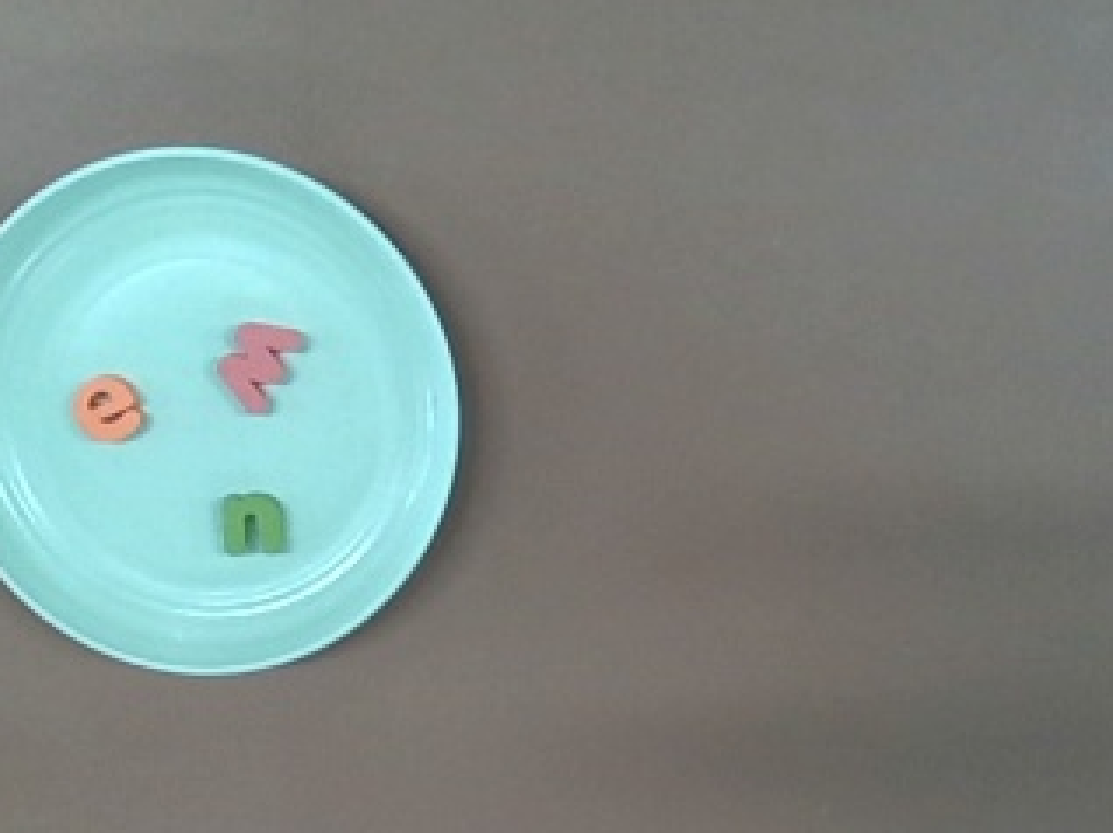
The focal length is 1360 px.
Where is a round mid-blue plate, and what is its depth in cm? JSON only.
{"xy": [201, 519], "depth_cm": 54.3}
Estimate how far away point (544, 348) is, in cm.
52.4
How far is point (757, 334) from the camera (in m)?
0.52
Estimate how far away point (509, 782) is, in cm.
57.6
